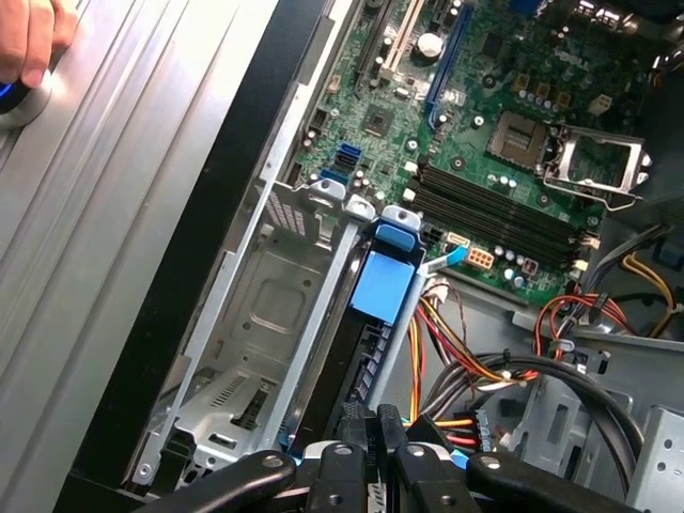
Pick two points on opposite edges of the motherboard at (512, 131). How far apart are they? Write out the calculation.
True size ≈ 25.2 cm
Opposite edges: (339, 54), (632, 185)
Size in the image = √((632 − 339)² + (185 − 54)²) = 321 px
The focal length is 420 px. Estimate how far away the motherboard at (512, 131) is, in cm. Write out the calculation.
Depth = focal length × true size ÷ size in the image = 420 × 25.2 ÷ 321 = 33.0 cm
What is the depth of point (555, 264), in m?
0.333
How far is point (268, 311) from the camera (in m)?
0.335
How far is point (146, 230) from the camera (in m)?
0.337
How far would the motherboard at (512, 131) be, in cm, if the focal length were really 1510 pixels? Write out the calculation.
Depth = focal length × true size ÷ size in the image = 1510 × 25.2 ÷ 321 = 118.5 cm
